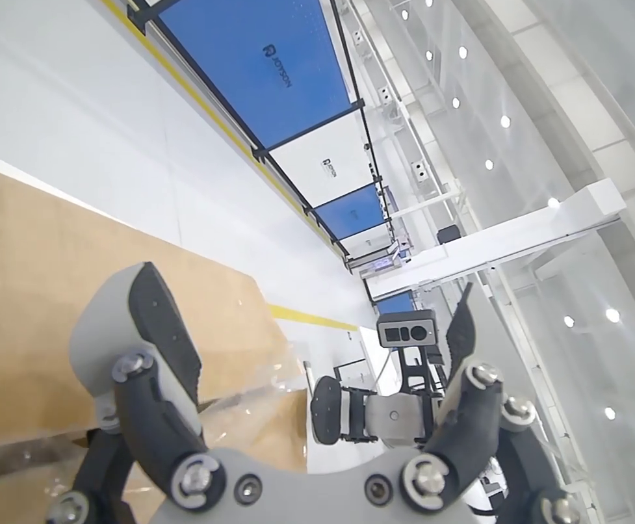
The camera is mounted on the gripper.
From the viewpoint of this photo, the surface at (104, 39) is 143 cm away.
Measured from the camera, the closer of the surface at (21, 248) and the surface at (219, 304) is the surface at (21, 248).
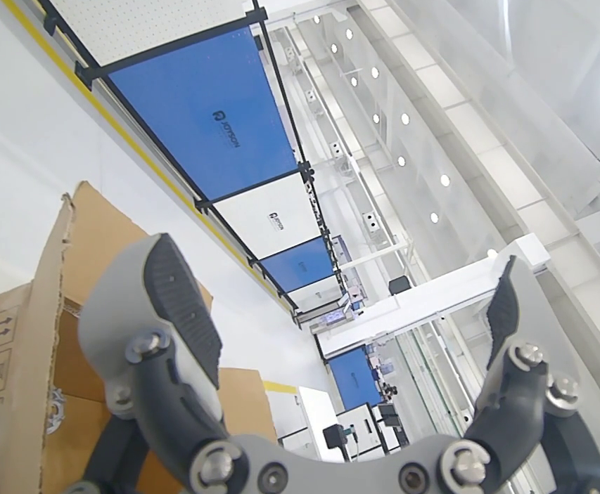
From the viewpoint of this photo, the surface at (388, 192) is 771 cm away.
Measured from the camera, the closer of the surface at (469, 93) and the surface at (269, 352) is the surface at (269, 352).
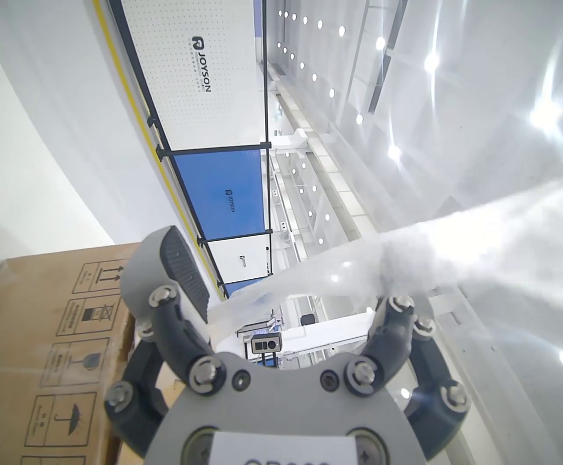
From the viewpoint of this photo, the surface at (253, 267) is 398 cm away.
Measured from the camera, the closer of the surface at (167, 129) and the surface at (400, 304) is the surface at (400, 304).
